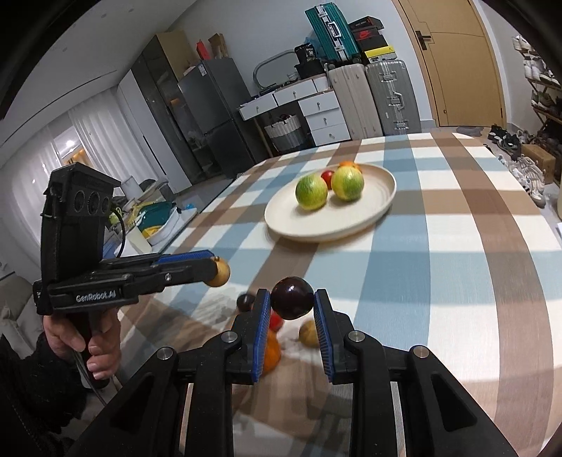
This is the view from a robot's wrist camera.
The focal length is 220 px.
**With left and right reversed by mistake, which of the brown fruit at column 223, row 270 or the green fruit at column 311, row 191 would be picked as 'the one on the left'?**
the green fruit

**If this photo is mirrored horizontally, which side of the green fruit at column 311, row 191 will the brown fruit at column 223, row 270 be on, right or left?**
right

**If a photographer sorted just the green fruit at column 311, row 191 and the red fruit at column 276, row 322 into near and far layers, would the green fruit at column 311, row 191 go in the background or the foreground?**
the background

